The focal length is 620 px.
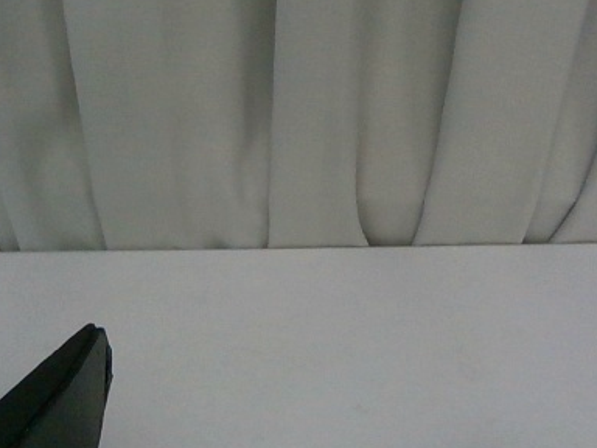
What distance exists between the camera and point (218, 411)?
0.414 metres

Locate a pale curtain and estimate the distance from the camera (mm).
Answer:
[252,42], 433 mm

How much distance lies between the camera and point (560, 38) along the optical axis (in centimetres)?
41.4

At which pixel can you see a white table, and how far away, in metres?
(330,431), 0.400 metres

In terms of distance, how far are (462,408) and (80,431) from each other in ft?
1.201

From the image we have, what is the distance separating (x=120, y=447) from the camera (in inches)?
15.32

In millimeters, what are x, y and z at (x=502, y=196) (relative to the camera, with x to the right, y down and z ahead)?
(168, -23, 513)

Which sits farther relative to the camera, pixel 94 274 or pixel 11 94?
pixel 94 274

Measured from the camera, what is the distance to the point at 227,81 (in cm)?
44.4

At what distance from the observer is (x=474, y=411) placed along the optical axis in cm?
41.4

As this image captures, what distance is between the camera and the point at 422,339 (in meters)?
0.469

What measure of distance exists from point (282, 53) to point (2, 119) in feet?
0.720

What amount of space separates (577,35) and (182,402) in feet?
1.187

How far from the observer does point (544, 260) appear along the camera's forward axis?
54.8 centimetres

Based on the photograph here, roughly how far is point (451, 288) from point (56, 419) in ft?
1.512

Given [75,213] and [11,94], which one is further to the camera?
[75,213]

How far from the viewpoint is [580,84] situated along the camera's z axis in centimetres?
45.9

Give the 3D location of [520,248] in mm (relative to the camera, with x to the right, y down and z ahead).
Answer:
(199, 21, 562)
